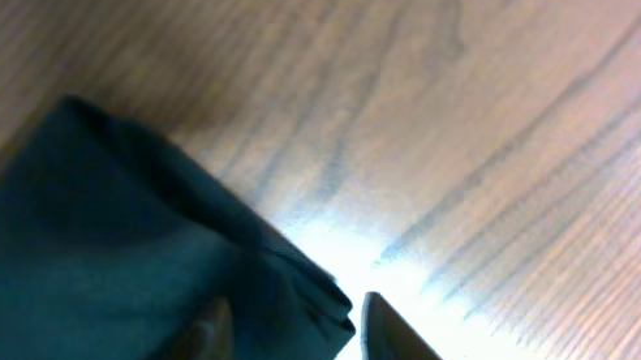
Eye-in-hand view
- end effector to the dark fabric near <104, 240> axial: 2.1 inches
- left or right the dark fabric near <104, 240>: Left
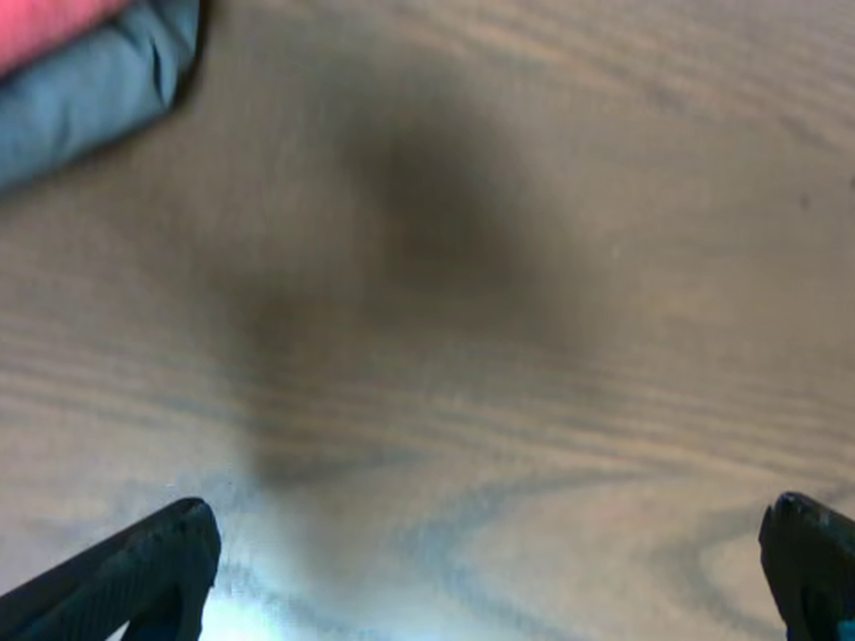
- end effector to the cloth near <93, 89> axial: 4.9 inches
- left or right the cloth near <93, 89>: Left
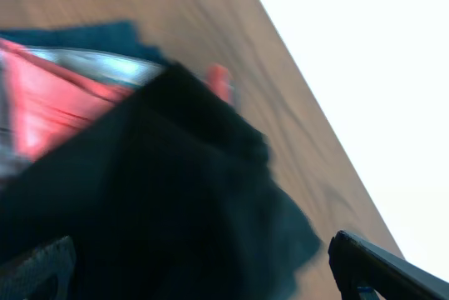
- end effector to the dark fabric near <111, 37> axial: 11.4 inches
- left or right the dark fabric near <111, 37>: Left
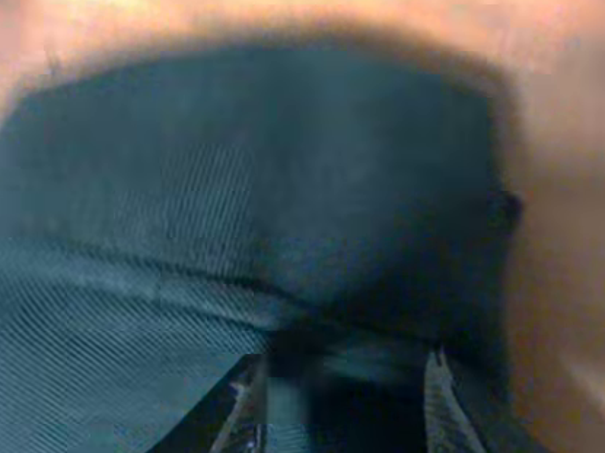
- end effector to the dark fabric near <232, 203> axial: 1.9 inches
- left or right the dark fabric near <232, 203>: Left
